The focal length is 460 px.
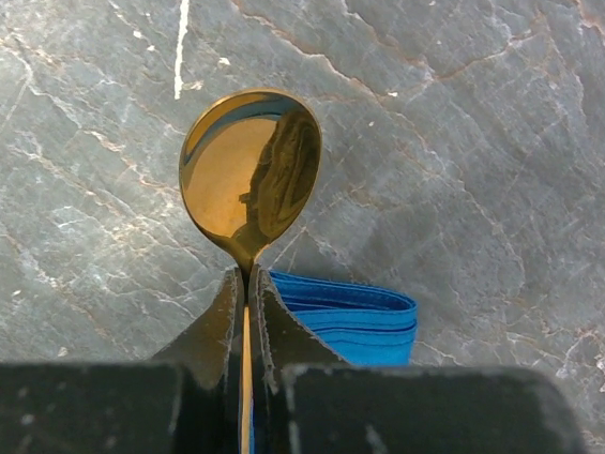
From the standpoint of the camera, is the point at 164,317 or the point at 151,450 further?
the point at 164,317

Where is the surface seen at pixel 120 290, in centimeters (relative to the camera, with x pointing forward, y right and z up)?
(19.3, -7.9, -2.8)

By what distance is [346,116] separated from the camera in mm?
191

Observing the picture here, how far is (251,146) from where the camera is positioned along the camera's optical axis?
0.122 metres

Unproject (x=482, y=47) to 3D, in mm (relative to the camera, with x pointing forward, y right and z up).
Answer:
(193, 71, 72)

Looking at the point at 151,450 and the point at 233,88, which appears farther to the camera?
the point at 233,88

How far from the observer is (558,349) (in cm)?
23.3

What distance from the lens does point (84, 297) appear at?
0.628 feet

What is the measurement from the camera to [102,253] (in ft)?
0.618

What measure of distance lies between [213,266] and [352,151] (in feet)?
0.250

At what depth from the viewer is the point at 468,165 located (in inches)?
8.04

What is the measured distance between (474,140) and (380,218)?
5.1 cm

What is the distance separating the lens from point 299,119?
12.4 cm

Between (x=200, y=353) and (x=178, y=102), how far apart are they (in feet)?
0.419

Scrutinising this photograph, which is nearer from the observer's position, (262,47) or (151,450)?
(151,450)

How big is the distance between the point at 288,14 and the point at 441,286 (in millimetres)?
133

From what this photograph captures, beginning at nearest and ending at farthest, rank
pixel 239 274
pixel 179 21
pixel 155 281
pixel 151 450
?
pixel 151 450, pixel 239 274, pixel 179 21, pixel 155 281

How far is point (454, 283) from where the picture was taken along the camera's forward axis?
21.6cm

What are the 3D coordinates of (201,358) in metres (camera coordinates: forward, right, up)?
(0.077, -0.017, -0.022)

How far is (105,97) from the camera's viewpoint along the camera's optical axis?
0.573ft

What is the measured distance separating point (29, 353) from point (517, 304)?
0.730ft

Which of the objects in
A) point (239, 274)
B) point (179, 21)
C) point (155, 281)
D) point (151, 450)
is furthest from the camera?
point (155, 281)

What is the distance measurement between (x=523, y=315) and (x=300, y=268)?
10.7 centimetres
